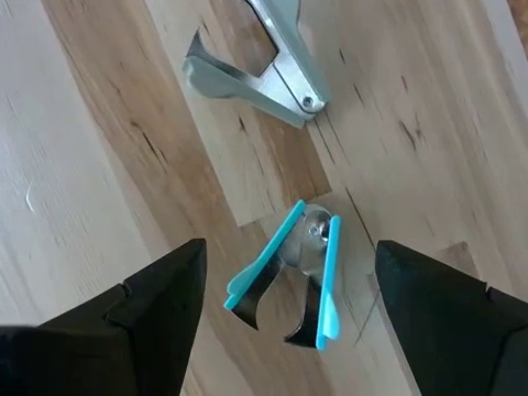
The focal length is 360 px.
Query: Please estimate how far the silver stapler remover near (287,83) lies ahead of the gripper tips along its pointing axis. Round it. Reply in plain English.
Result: 5 centimeters more.
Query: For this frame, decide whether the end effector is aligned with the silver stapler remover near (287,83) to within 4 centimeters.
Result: No.
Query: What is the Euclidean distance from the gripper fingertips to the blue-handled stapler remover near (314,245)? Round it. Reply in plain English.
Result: Around 3 centimeters, I'd say.
